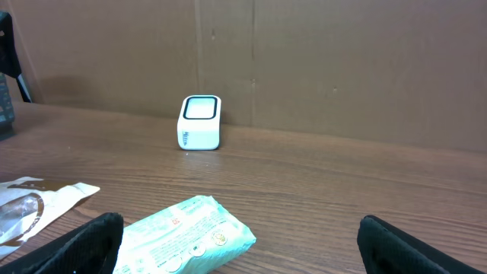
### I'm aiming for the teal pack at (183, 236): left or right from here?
left

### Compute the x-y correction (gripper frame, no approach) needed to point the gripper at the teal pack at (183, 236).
left 4.5 centimeters, then down 7.9 centimeters

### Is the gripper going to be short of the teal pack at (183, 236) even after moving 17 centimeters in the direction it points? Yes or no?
no

